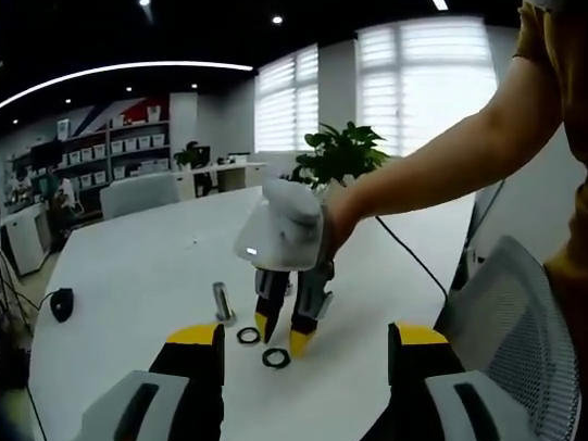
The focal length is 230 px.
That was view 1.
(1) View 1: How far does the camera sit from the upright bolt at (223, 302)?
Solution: 0.30 metres
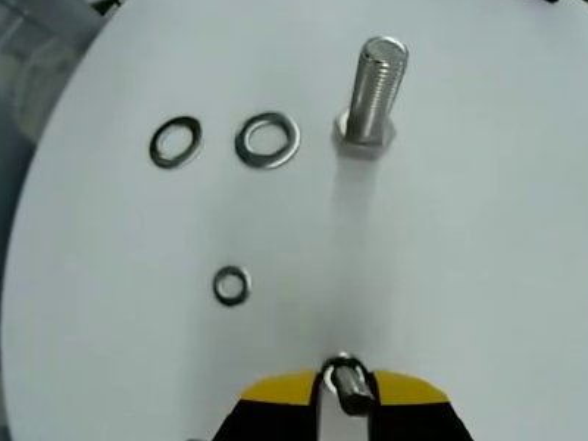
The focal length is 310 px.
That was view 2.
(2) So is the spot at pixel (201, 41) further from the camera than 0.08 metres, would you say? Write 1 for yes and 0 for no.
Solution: 1
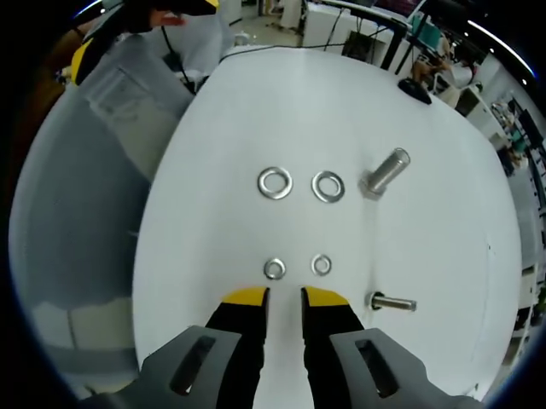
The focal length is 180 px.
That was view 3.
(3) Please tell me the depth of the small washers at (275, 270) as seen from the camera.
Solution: 0.15 metres
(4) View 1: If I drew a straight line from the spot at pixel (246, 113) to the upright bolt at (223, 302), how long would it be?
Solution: 4.94 metres
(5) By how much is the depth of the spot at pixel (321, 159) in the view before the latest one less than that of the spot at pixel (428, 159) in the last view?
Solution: 0.05 metres
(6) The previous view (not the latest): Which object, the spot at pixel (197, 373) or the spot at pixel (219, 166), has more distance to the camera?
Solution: the spot at pixel (219, 166)
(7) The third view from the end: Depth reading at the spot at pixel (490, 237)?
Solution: 1.54 metres
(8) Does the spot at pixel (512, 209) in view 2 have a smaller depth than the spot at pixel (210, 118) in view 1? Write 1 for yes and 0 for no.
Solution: 1
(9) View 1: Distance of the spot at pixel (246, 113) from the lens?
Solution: 4.50 metres
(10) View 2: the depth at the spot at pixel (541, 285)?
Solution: 0.13 metres
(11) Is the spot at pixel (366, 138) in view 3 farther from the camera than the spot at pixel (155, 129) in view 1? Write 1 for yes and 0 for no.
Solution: 0
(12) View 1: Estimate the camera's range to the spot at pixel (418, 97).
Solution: 2.01 metres
